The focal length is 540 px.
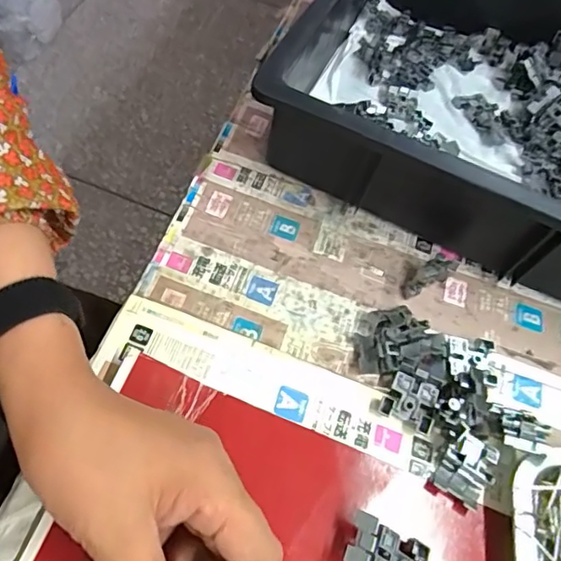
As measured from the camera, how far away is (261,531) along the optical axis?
0.25 m

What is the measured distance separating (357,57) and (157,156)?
88.2cm

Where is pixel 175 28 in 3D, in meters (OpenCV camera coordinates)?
(-0.320, -0.765, 1.559)

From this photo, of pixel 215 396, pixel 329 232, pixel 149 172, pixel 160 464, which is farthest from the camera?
pixel 149 172

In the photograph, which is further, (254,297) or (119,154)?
(119,154)

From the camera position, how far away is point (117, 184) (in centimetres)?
126.9

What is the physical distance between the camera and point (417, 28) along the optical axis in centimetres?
57.4

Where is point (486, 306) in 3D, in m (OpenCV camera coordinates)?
(0.150, 0.016, 0.429)

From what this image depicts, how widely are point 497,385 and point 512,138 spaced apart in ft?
0.79

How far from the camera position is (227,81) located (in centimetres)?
149.1

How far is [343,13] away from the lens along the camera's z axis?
556mm

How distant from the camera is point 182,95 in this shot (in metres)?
1.46

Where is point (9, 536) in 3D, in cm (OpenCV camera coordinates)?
(-14.4, 13.4, 28.7)

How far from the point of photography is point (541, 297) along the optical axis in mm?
441

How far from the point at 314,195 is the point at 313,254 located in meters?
0.06

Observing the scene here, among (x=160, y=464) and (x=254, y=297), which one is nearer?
(x=160, y=464)

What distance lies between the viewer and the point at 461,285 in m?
0.43

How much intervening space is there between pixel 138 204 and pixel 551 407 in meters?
1.02

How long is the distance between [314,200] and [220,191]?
77mm

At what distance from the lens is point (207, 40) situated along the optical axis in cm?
156.9

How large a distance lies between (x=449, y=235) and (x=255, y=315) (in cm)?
16.5

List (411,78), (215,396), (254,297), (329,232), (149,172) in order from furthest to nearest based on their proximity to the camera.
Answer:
(149,172) > (411,78) > (329,232) > (254,297) > (215,396)
